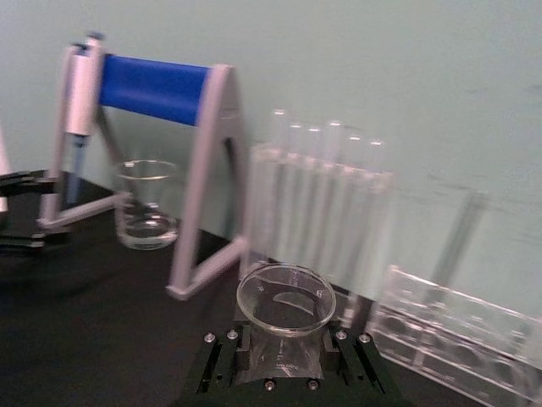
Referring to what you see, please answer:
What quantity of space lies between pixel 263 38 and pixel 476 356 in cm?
44.5

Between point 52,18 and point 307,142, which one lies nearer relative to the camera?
point 307,142

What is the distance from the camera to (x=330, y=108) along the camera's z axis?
0.403m

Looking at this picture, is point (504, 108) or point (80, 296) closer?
point (504, 108)

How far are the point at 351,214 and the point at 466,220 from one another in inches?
5.03

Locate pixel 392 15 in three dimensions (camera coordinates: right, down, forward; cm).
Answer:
(12.7, -19.3, 33.9)

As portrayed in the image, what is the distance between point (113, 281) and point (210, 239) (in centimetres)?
16.8

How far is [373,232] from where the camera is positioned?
1.374 ft

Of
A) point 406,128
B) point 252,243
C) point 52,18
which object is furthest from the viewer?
point 52,18

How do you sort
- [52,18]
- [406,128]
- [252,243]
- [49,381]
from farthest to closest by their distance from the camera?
[52,18] → [252,243] → [406,128] → [49,381]

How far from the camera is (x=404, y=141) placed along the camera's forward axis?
36.9 cm

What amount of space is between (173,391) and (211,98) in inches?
11.47

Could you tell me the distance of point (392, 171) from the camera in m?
0.387

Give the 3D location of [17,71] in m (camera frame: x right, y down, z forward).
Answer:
(-0.566, -0.297, 0.744)

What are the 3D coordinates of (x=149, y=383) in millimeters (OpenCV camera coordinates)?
(-109, 164, 301)

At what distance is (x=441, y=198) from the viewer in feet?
1.205

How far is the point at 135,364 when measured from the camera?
0.318 m

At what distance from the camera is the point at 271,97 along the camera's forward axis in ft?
1.448

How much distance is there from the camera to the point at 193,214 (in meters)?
0.387

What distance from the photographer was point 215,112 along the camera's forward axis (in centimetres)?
36.5

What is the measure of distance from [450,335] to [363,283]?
0.115 meters

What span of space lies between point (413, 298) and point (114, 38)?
0.609 meters

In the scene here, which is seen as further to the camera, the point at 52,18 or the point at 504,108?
the point at 52,18
